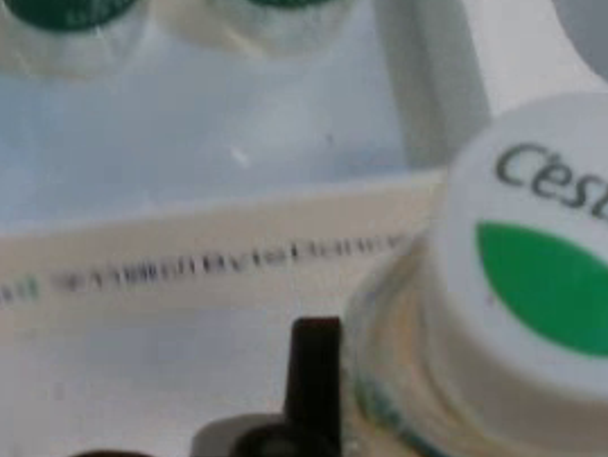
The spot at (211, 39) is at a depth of 0.58 m.
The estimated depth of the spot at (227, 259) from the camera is 0.48 m.
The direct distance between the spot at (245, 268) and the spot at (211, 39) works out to 0.13 m.
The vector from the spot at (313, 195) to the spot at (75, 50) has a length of 0.15 m.
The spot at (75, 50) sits 0.55 m from the camera.
